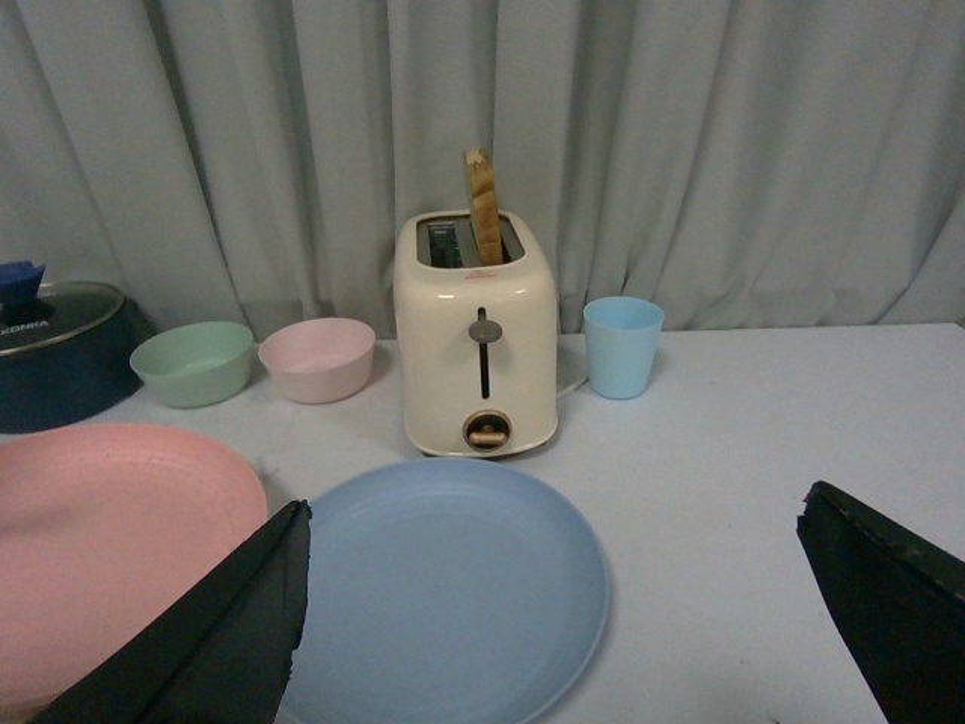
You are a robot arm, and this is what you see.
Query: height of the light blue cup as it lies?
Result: 8.8cm.
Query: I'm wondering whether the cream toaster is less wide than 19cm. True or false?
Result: True.
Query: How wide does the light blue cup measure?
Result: 6.6cm.
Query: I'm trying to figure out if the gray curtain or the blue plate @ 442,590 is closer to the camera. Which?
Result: The blue plate.
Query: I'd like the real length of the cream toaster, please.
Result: 18.6cm.
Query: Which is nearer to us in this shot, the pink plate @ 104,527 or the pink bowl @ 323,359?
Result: The pink plate.
